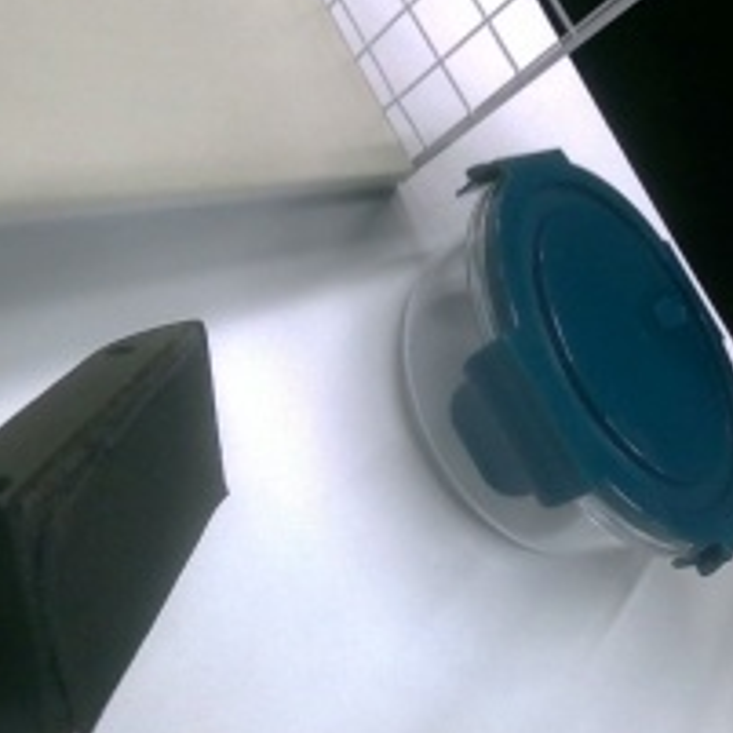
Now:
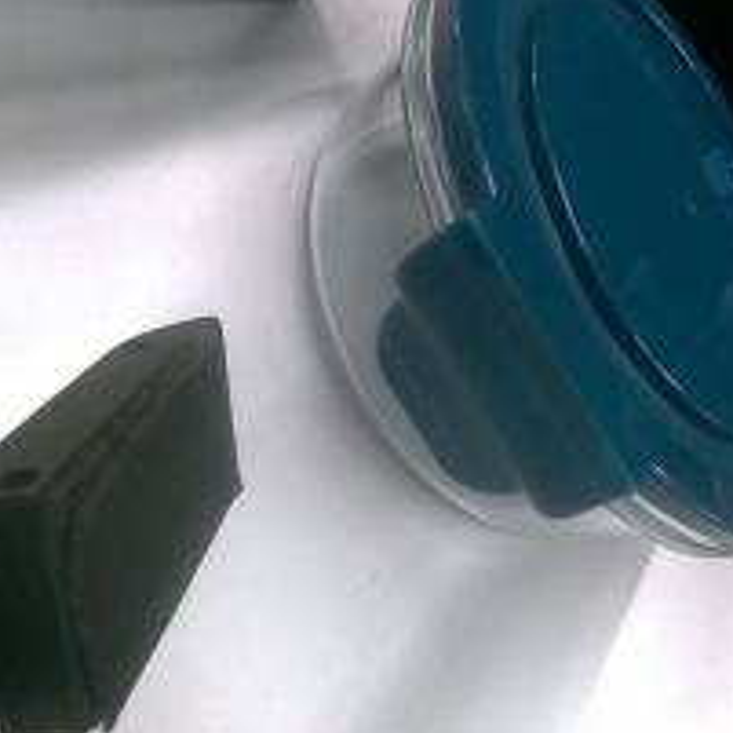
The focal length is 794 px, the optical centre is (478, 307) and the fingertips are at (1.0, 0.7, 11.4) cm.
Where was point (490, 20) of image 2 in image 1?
[517, 220]
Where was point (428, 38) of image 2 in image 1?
[481, 231]
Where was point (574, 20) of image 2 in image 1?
[570, 217]
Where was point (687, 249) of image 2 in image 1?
[642, 363]
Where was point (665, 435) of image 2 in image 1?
[622, 468]
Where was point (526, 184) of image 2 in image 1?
[536, 320]
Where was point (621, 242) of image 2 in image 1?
[597, 358]
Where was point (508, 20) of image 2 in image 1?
[528, 220]
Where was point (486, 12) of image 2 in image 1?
[515, 216]
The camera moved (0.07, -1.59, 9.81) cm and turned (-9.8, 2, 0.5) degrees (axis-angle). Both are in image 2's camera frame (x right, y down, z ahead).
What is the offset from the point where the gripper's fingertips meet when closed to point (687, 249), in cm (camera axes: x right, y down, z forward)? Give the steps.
Match in image 1: (642, 363)
Lens distortion: small
Without the rotation = (642, 363) rotated by (9.8, -2, -0.5) degrees = (614, 226)
Disparity in x = 614 − 687 = -73 px
Pixels from centre = 614 − 478 = 136 px
Depth = (focal length × move right − pixels from centre × move ahead) ÷ disparity = (794 × 0.07 − 136 × 9.81) ÷ (-73) = (55.58 − 1334.16) ÷ (-73) = -1278.58 ÷ (-73) = 17.5 cm
Right of the camera = (x − centre x) × depth ÷ focal length = (687 − 478) × 17.5 ÷ 794 = 4.6 cm
Down from the camera = (y − centre y) × depth ÷ focal length = (249 − 307) × 17.5 ÷ 794 = -1.3 cm
From the fingertips = (right, down, depth) − fingertips = (4.6, -1.3, 17.5) − (1.0, 0.7, 11.4) = (3.6, -2.0, 6.1) cm
Between the fingers? no
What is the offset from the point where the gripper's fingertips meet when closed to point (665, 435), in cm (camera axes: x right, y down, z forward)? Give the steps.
Match in image 1: (622, 468)
Lens distortion: small
Without the rotation = (622, 468) rotated by (9.8, -2, -0.5) degrees = (592, 328)
Disparity in y = 328 − 435 = -107 px
Pixels from centre = 328 − 307 = 21 px
Depth = (focal length × move down − pixels from centre × move ahead) ÷ disparity = (794 × (-1.59) − 21 × 9.81) ÷ (-107) = (-1262.46 − 206.01) ÷ (-107) = -1468.47 ÷ (-107) = 13.7 cm
Right of the camera = (x − centre x) × depth ÷ focal length = (665 − 478) × 13.7 ÷ 794 = 3.2 cm
Down from the camera = (y − centre y) × depth ÷ focal length = (435 − 307) × 13.7 ÷ 794 = 2.2 cm
From the fingertips = (right, down, depth) − fingertips = (3.2, 2.2, 13.7) − (1.0, 0.7, 11.4) = (2.2, 1.5, 2.3) cm
Between the fingers? no
